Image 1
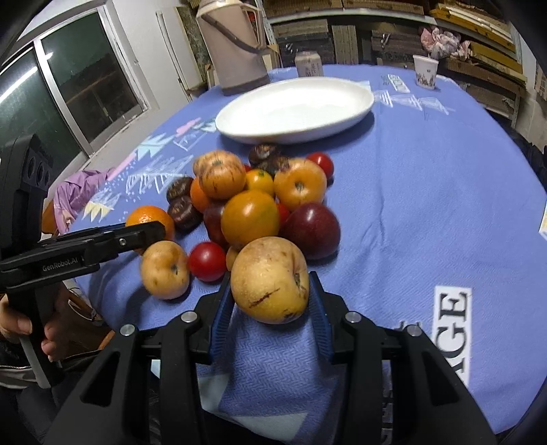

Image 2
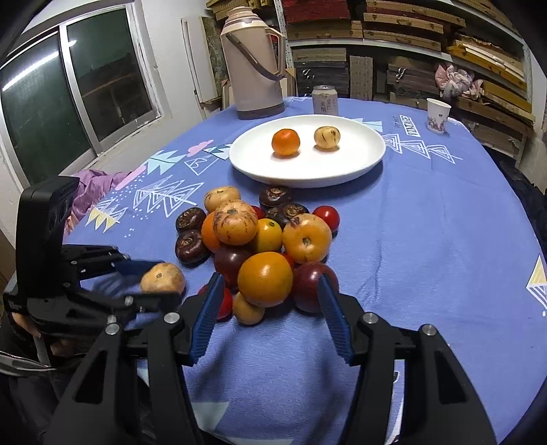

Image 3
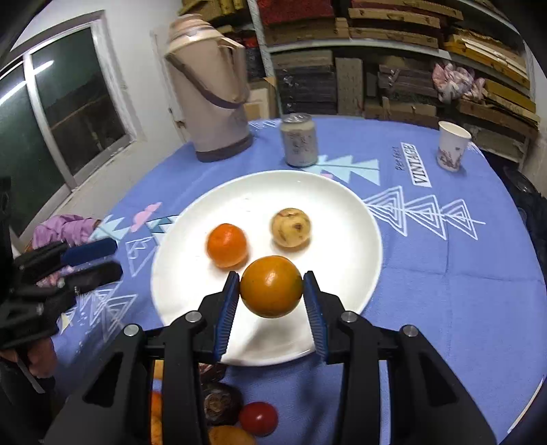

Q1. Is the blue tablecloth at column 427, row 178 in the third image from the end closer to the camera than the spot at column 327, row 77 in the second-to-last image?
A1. yes

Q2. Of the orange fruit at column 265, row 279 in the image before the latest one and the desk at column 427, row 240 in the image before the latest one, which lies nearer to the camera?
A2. the orange fruit

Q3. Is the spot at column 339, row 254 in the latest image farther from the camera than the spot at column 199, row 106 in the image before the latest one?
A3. no

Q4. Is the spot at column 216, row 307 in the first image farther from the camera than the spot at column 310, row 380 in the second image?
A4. no

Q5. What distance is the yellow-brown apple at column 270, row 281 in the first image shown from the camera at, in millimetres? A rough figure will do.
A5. around 94 millimetres

